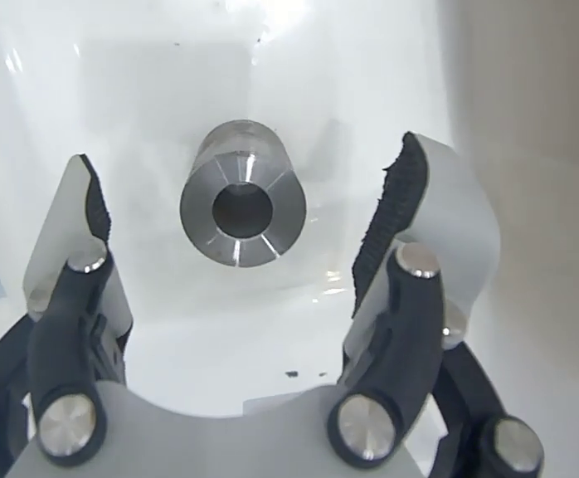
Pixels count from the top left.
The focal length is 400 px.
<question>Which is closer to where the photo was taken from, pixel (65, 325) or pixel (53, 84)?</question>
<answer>Pixel (65, 325) sits closer.</answer>
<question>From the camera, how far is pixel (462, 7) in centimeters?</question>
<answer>Its depth is about 13.5 centimeters.</answer>
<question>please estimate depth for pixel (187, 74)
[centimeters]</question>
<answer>14.3 centimeters from the camera.</answer>
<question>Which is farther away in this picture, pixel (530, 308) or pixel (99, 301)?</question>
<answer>Pixel (530, 308) sits farther back.</answer>
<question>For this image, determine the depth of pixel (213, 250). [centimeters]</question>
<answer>Approximately 12.0 centimeters.</answer>
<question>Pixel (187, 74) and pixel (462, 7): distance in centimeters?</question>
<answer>I get 10.5 centimeters.</answer>
